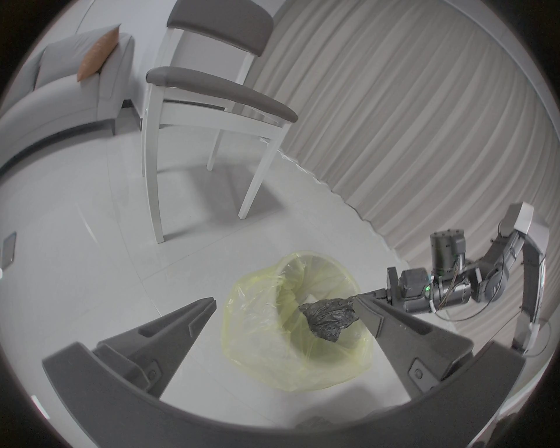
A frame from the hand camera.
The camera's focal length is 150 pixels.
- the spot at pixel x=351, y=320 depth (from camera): 0.22 m
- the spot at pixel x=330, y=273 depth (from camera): 0.34 m
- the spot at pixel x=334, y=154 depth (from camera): 1.29 m
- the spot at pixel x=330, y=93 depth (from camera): 1.08 m
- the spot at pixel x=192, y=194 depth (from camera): 0.59 m
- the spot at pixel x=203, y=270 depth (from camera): 0.42 m
